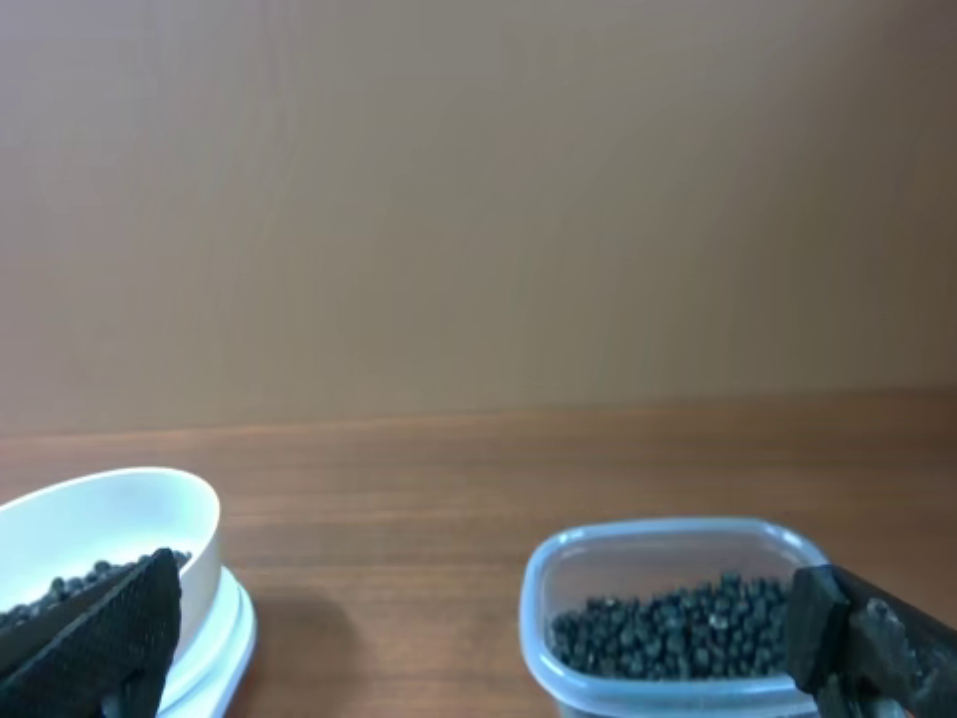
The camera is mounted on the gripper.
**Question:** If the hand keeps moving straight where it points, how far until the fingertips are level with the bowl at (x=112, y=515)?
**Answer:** 0.268 meters.

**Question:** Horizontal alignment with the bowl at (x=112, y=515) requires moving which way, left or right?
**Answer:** Left.

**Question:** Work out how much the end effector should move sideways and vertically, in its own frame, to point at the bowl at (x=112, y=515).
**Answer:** 0.253 meters to the left; 0.199 meters down.

